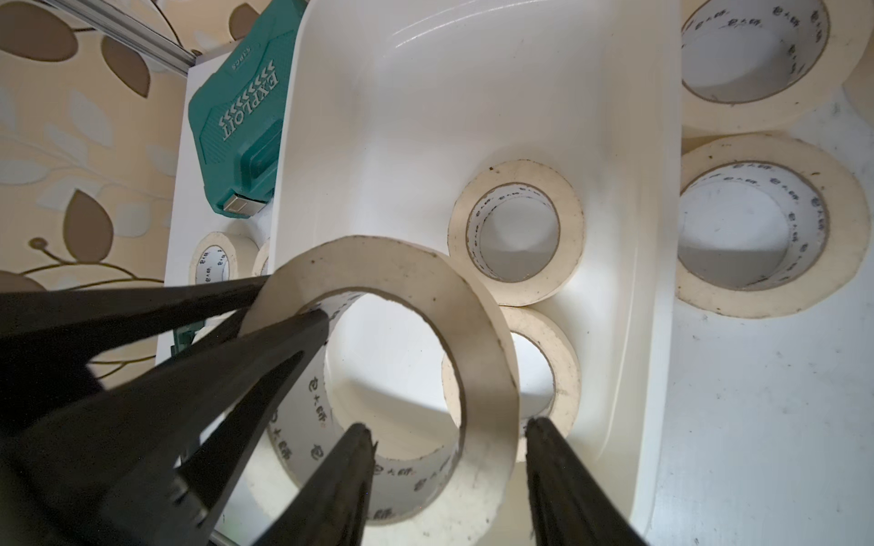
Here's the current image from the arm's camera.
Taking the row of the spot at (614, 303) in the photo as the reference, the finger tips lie below it.
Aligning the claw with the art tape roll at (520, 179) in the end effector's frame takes 2.6 in to the right and 1.4 in up.
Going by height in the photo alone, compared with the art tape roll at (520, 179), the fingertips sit lower.
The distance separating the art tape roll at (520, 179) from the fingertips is 8.5 in.
